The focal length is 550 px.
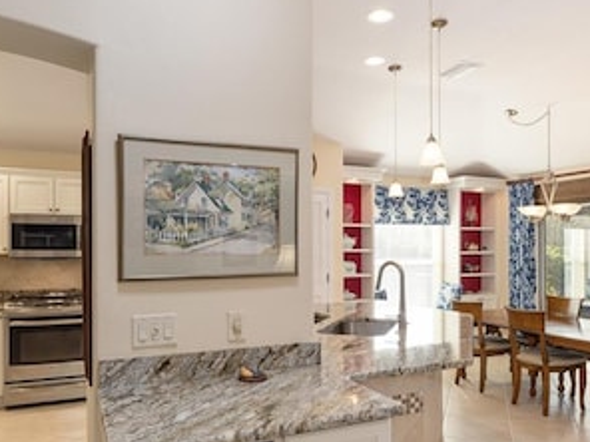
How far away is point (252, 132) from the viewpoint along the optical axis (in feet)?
7.17

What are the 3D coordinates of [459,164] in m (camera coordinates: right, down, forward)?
(2.17, -0.74, 7.25)

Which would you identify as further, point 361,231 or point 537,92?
point 361,231

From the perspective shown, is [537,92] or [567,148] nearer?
[537,92]

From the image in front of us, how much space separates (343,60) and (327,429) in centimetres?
347

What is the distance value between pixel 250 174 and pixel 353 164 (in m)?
4.86

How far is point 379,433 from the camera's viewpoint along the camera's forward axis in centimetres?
172

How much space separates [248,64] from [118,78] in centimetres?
50

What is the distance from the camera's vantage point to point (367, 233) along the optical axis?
6764mm

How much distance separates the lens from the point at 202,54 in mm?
2119

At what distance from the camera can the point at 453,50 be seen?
416cm

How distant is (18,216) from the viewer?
4.91 m

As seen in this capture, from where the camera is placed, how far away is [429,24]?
12.1ft

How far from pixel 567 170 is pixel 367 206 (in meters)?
2.49

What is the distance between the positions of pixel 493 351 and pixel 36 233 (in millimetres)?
4456

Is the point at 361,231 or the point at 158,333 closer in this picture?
the point at 158,333

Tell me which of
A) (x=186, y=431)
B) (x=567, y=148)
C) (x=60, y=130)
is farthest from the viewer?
(x=567, y=148)

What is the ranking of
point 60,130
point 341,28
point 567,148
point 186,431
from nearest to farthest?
point 186,431 < point 341,28 < point 60,130 < point 567,148

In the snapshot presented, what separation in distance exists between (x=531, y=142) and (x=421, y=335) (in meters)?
4.20

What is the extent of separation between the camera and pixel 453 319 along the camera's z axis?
3957 mm

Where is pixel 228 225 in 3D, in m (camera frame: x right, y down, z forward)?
(-0.26, 0.02, 2.13)

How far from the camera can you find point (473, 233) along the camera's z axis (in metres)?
7.79

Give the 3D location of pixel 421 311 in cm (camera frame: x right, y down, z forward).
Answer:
(105, 75, 452)
